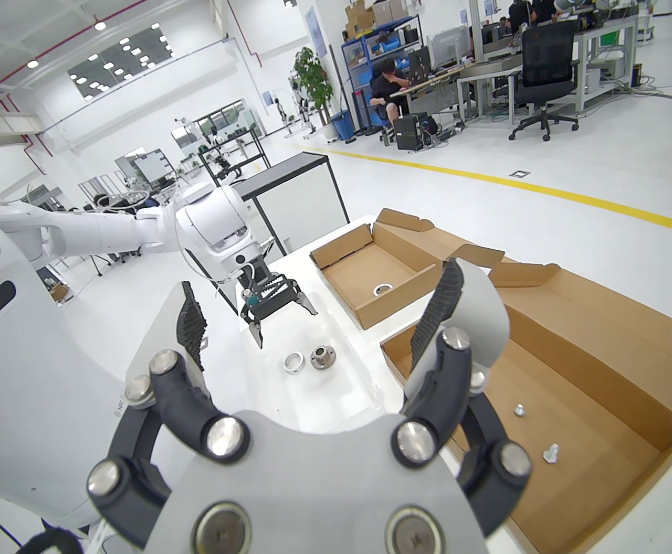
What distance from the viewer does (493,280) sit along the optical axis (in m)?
0.476

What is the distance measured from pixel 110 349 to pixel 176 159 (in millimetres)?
5043

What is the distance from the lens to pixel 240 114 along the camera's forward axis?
5723mm

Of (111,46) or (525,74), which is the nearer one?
(525,74)

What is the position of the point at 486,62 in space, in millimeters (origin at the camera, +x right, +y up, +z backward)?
(2191, 2765, -3110)

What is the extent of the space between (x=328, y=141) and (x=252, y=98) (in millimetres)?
2114

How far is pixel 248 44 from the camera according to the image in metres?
5.176

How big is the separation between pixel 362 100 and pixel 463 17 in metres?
2.052

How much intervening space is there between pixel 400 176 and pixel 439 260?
2.808 metres

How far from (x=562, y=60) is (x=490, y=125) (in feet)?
3.575

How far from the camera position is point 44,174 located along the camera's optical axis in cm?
511.0

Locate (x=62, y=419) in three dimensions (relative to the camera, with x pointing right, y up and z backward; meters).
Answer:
(-0.356, -0.206, -0.320)

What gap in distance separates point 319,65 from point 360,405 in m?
5.886

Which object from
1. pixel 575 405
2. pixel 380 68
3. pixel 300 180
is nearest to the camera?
pixel 575 405

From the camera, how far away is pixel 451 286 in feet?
0.308

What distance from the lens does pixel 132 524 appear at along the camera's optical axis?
4.7 cm

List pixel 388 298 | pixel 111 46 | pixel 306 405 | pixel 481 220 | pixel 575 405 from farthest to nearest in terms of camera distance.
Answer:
pixel 111 46 → pixel 481 220 → pixel 388 298 → pixel 306 405 → pixel 575 405

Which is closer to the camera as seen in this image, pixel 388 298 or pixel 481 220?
pixel 388 298

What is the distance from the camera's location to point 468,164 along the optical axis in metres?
2.638

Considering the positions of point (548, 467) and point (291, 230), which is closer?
point (548, 467)

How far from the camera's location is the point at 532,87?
243.1 cm

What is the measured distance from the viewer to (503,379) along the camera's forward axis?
1.256ft

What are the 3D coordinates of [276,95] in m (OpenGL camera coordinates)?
(-1.092, 4.031, -5.724)
